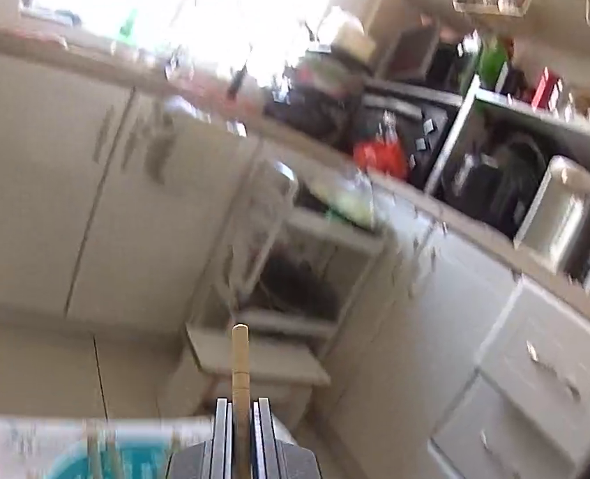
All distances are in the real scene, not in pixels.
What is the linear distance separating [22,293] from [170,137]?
60.5cm

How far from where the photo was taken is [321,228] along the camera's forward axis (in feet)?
3.47

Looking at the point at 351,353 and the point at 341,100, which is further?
the point at 341,100

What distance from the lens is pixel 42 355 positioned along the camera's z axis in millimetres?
1008

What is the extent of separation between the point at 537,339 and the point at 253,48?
51.74 inches

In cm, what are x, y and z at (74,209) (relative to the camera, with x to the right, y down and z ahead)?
(-56.1, -9.2, 100.2)

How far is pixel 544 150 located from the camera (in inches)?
49.83

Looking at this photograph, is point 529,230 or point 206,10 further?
point 206,10

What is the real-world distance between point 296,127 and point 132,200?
2.398 ft

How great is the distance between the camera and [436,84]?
1456mm

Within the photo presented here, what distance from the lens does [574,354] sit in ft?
2.17

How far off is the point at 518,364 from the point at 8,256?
1247mm

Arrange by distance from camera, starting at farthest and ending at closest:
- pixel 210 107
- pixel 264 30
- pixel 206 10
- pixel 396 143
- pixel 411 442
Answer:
pixel 264 30, pixel 206 10, pixel 396 143, pixel 210 107, pixel 411 442

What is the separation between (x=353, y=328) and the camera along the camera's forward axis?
4.085 ft

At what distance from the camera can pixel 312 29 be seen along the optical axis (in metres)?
1.65

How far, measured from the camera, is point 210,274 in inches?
49.25

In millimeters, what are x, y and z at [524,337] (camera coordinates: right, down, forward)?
(469, 176, 761)

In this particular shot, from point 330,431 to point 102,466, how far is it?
1.14m

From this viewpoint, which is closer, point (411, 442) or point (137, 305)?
point (411, 442)

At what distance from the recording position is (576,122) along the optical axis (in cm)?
100.3

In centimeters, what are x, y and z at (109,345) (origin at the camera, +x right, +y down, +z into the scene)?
(-56.9, 31.8, 120.2)

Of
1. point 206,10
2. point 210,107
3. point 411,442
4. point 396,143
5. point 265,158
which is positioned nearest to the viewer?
point 411,442

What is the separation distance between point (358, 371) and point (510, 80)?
1064mm
